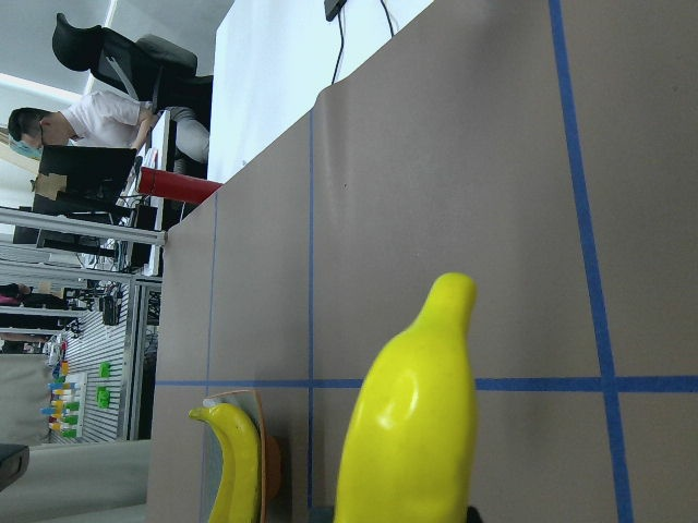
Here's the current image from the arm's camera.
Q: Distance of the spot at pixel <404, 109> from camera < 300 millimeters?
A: no
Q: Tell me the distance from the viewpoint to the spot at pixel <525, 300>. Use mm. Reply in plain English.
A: The depth is 425 millimeters.
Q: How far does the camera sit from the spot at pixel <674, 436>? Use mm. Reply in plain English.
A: I'd say 316 millimeters.
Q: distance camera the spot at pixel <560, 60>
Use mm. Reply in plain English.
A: Looks like 425 millimeters.
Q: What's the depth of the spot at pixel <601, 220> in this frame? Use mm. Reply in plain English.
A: Maybe 377 millimeters.
